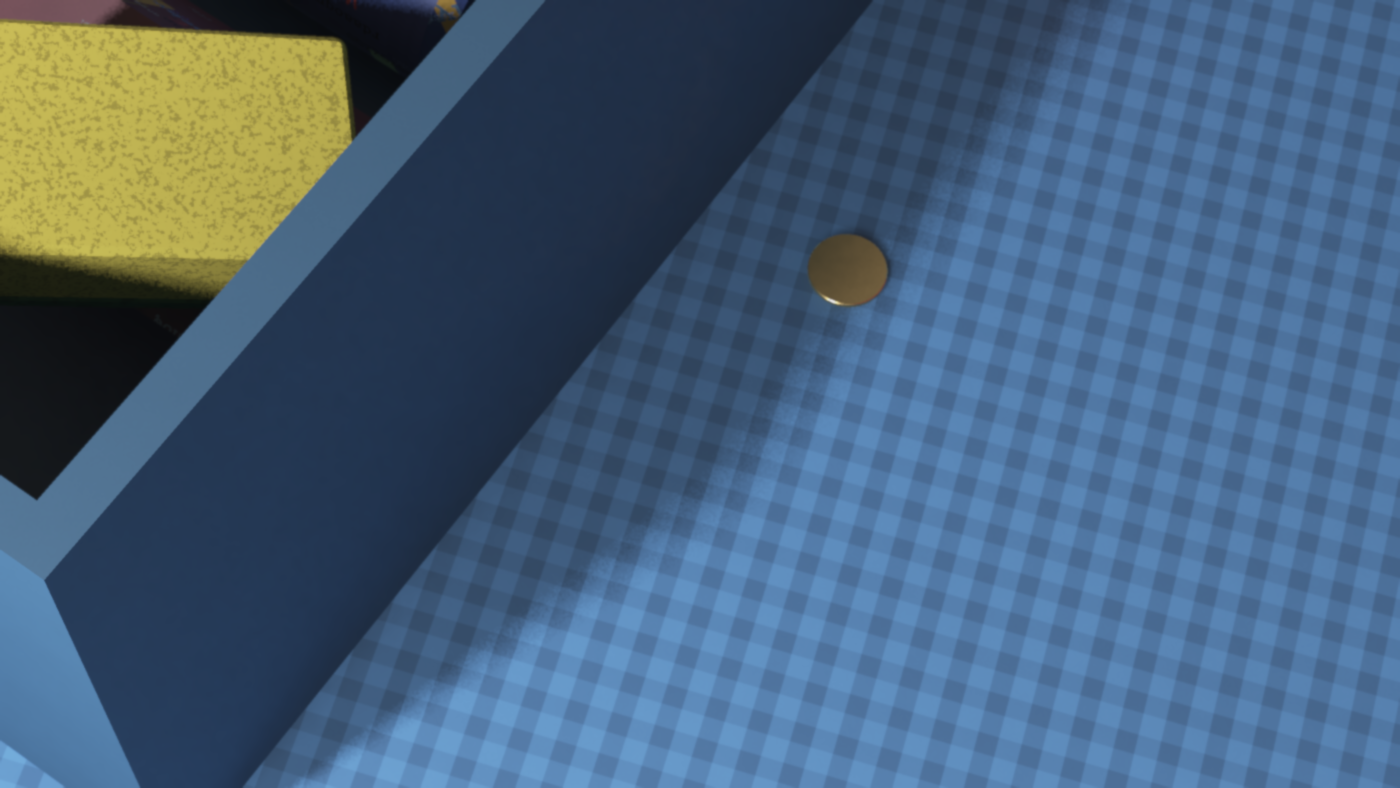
depth to pixel column 452, row 501:
81.8 centimetres
pixel column 91, row 710 depth estimate:
67.3 centimetres
camera range to the coin at column 847, row 270:
87.2 centimetres
